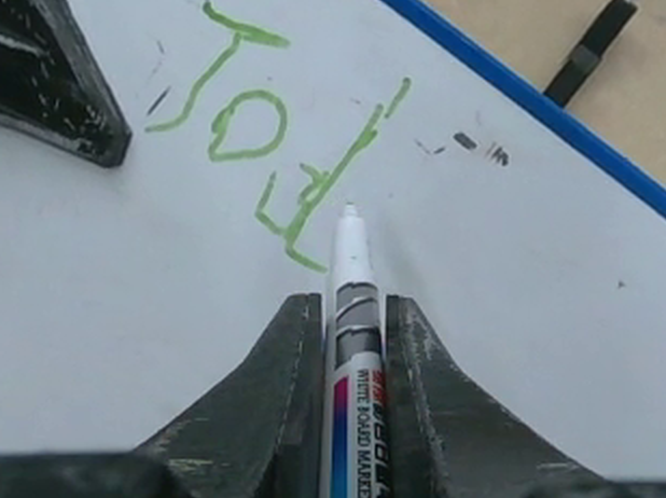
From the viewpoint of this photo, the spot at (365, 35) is 0.211 meters away.
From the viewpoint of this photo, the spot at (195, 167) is 0.229 meters away.
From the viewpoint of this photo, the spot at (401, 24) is 0.208 meters away.
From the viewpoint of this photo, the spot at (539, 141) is 0.203 meters away.
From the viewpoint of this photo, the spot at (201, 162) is 0.228 meters away.
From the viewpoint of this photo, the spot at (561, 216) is 0.204 meters away.
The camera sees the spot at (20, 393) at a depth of 0.249 meters.
